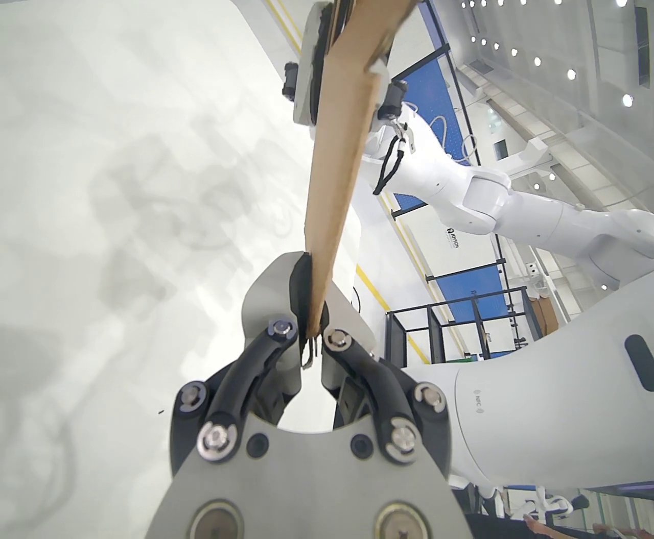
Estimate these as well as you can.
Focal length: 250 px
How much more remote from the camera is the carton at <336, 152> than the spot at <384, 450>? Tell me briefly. Something like 21 mm.
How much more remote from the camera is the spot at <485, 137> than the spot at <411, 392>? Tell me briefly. Something like 4860 mm.
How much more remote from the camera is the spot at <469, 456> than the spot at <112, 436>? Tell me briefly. Something like 220 mm.
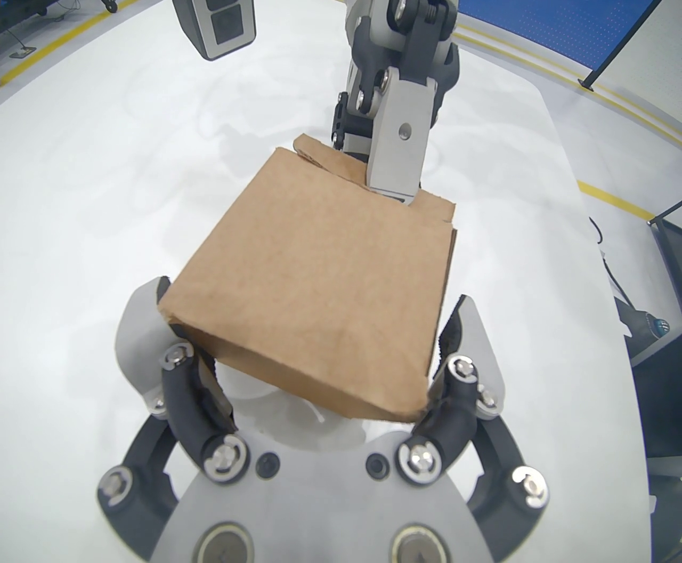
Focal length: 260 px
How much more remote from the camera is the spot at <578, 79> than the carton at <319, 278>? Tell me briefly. Something like 2073 mm.
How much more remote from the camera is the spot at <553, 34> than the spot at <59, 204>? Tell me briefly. Something like 1853 mm.
